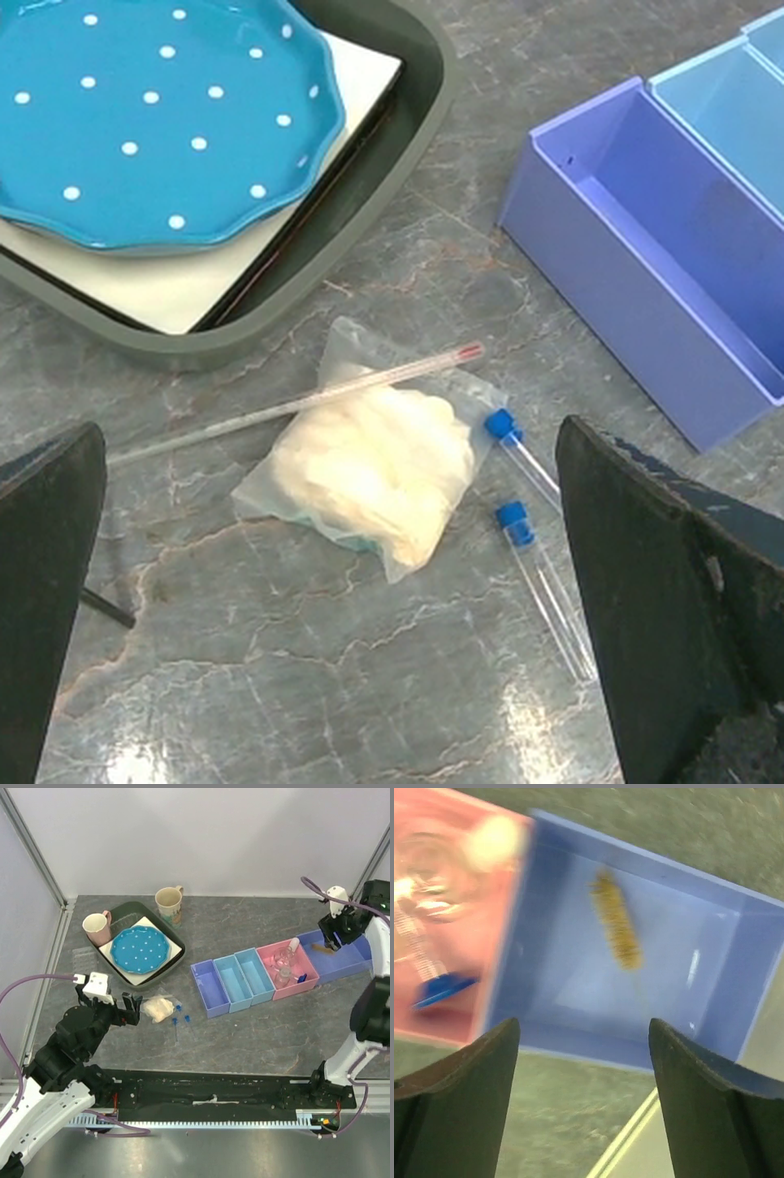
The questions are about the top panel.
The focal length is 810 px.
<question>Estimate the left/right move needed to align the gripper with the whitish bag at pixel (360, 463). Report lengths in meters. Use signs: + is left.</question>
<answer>-0.011</answer>
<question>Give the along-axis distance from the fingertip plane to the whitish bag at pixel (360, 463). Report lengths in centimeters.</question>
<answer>10.3</answer>
